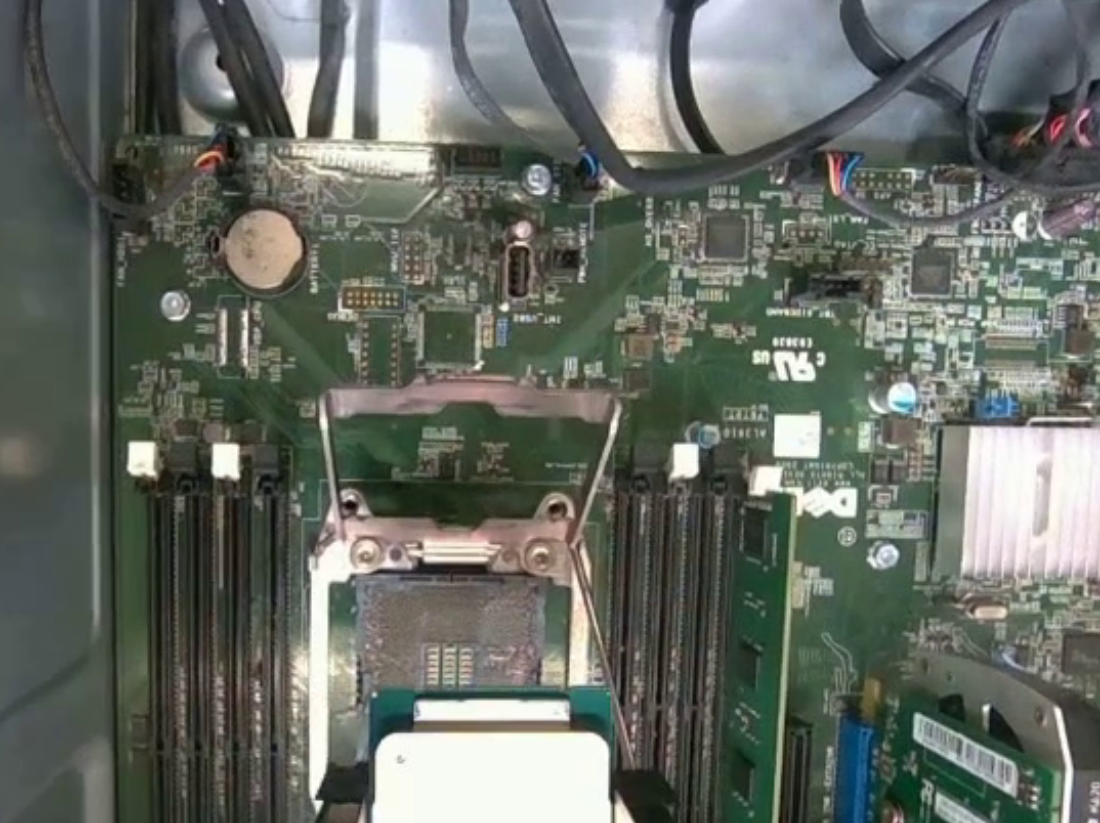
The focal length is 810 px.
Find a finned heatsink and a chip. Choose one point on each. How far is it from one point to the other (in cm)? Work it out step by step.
Finned heatsink: pixel (1017, 488), depth ≈ 21.7 cm
Chip: pixel (722, 228), depth ≈ 22.0 cm
Gap in the image plane ≈ 10.6 cm
Depth gap = 22.0 − 21.7 = 0.3 cm
Distance = √(gap in the image plane² + depth gap²) = √(10.6² + 0.3²) = 10.6 cm
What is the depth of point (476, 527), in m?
0.214
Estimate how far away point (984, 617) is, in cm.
22.9
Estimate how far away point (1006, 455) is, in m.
0.216
